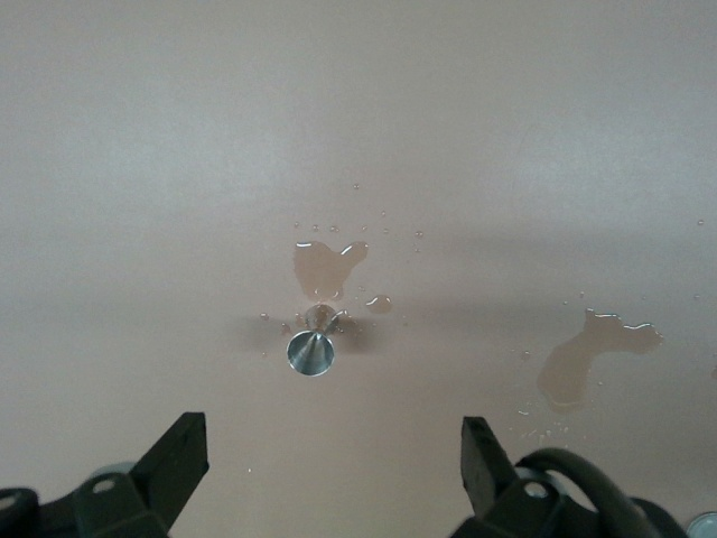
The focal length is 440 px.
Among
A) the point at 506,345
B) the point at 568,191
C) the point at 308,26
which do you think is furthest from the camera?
the point at 506,345

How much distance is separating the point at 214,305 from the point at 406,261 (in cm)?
24.7

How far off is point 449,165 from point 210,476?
0.52 metres

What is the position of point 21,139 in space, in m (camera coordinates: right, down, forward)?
(-0.405, -0.160, 0.513)

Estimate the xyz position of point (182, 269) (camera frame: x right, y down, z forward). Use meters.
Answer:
(-0.224, -0.005, 0.540)

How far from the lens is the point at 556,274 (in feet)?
1.77

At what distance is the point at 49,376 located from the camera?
22.28 inches

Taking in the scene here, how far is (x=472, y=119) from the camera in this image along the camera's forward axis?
0.51 metres

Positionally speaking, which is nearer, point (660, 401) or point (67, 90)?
point (67, 90)

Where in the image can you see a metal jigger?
(312, 345)

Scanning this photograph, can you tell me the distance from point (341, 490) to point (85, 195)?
50.4 centimetres

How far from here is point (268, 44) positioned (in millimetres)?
494

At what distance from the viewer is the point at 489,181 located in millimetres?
520

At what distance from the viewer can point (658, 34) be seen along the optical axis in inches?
19.32

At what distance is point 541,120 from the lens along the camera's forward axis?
507mm

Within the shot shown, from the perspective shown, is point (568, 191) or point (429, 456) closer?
point (568, 191)

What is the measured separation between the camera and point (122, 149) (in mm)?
515

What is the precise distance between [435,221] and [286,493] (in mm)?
419
